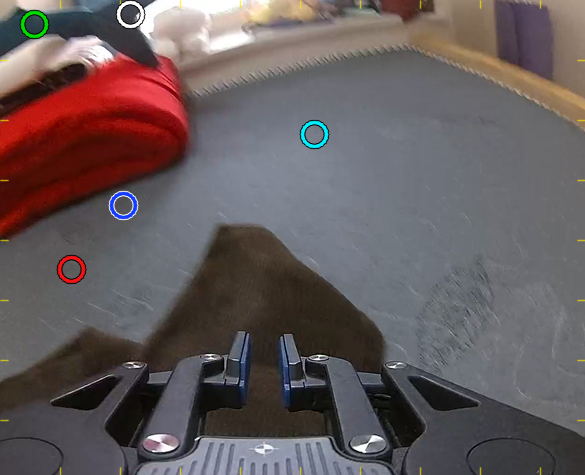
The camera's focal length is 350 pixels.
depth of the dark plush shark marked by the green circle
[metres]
0.638 m
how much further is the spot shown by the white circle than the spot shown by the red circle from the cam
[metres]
0.151 m
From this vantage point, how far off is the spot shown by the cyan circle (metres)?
0.720 m
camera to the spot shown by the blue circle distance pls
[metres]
0.670 m
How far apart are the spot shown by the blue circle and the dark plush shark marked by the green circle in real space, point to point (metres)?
0.616 m
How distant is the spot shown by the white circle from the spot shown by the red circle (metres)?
0.634 m
